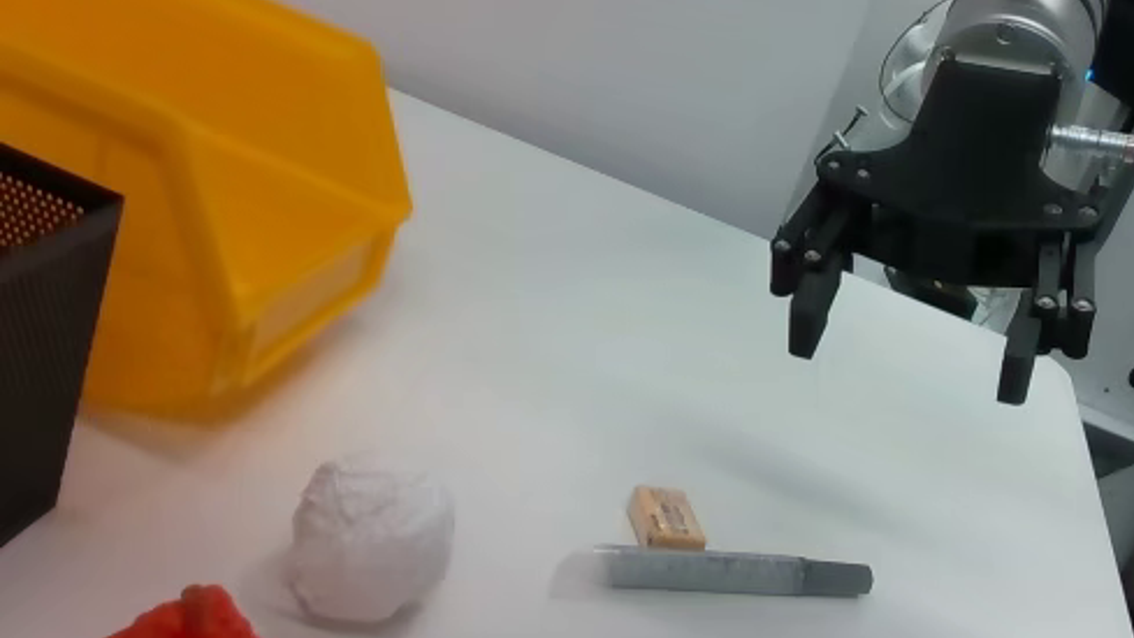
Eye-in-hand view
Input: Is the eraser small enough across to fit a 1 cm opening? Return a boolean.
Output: False
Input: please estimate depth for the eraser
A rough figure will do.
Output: 54 cm.
